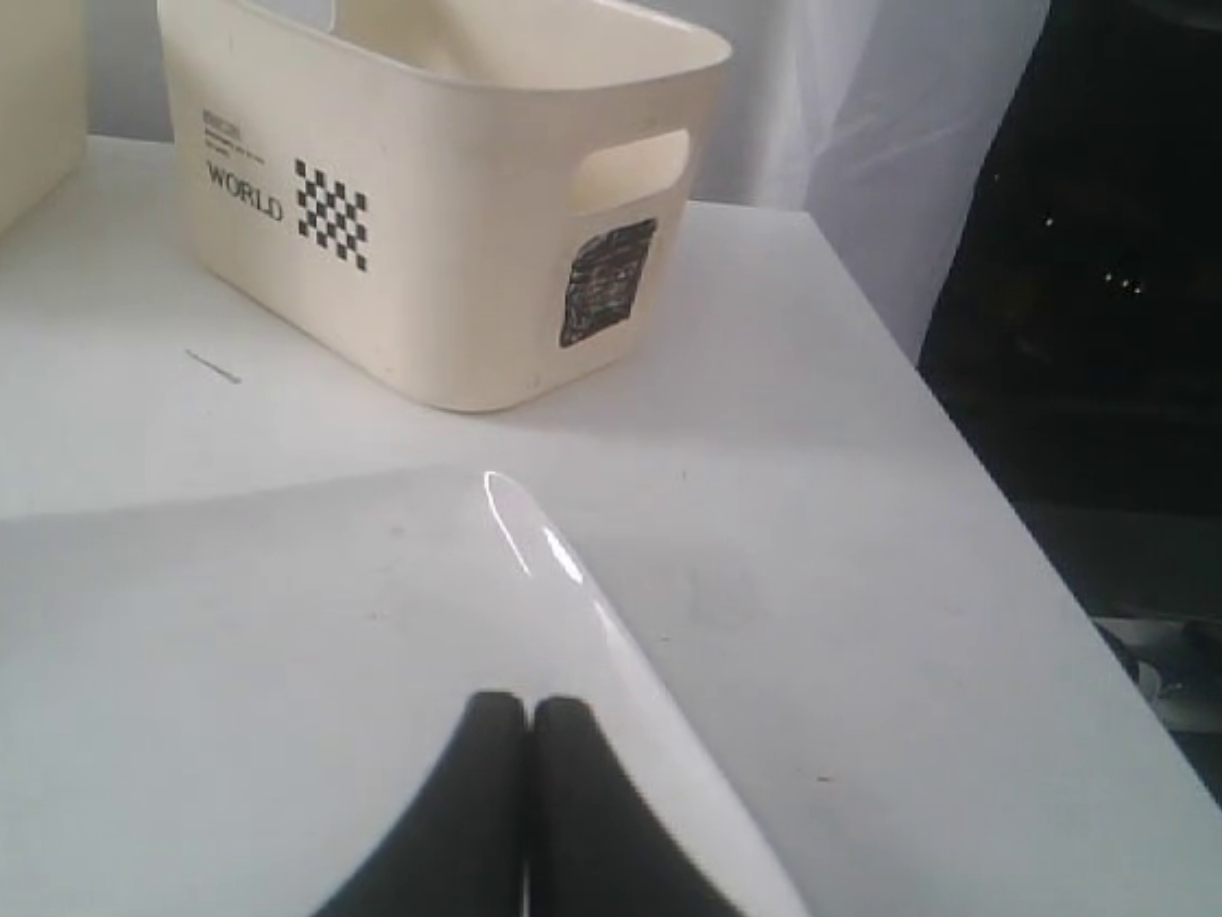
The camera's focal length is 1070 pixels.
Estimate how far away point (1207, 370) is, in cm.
136.7
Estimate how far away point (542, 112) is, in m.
0.371
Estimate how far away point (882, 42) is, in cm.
74.6
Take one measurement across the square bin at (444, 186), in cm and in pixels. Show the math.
Actual size ≈ 24.2 cm
Edge pixels: (188, 206), (684, 206)
Size in pixels = 684 − 188 = 496 px
